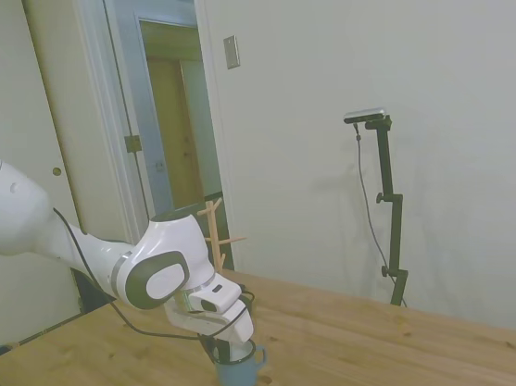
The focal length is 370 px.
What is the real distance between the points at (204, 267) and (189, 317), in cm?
12.9
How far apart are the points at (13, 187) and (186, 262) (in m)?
0.275
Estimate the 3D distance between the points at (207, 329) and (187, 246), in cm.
18.4
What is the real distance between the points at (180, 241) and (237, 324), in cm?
17.8
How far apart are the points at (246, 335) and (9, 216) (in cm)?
41.7
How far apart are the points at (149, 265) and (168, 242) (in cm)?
5.3
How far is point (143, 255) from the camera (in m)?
0.574
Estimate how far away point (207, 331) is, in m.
0.702
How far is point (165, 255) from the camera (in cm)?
58.3
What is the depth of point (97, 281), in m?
0.623
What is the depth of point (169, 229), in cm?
60.0
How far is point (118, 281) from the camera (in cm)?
56.8
